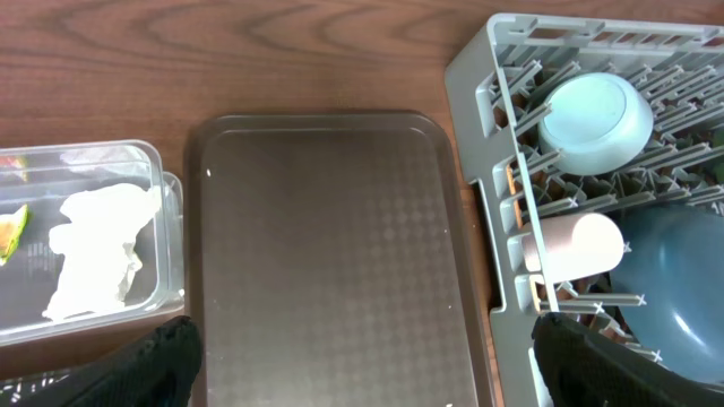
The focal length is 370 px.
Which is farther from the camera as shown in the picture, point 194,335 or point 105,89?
point 105,89

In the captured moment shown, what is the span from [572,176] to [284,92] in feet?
1.241

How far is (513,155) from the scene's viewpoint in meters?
0.368

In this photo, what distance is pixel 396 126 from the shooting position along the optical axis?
1.473 ft

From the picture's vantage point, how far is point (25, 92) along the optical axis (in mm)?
369

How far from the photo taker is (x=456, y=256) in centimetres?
42.7

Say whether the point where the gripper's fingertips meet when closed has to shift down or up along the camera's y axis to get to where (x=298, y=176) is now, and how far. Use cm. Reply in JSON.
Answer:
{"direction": "up", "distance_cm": 6.4}

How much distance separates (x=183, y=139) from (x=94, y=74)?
11.8cm

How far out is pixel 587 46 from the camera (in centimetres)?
46.8

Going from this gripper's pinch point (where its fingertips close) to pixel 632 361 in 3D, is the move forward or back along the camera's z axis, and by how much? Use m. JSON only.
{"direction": "back", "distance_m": 0.029}

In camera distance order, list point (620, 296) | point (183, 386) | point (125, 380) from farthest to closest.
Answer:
point (620, 296)
point (183, 386)
point (125, 380)

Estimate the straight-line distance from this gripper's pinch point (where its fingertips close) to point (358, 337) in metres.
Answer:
0.305

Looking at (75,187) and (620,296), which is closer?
(75,187)

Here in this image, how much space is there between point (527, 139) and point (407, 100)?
6.31 inches

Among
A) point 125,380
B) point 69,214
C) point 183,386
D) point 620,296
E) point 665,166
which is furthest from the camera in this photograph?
point 665,166

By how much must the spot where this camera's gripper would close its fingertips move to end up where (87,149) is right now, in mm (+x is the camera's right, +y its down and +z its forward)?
(-210, -75, 181)

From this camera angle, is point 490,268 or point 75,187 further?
point 490,268

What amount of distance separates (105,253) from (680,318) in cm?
54.4

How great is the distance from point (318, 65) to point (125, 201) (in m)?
0.261

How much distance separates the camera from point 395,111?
1.489 ft

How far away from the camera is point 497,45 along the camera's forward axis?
437 millimetres

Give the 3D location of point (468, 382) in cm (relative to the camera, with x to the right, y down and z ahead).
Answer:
(11.3, 19.4, 39.6)

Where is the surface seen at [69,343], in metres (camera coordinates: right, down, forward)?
(-0.263, 0.124, 0.324)

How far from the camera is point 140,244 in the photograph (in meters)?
0.345

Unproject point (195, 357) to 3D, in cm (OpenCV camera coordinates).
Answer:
(-4.5, 4.0, 9.6)

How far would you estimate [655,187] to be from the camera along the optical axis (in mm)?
500

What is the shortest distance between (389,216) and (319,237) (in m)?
0.084
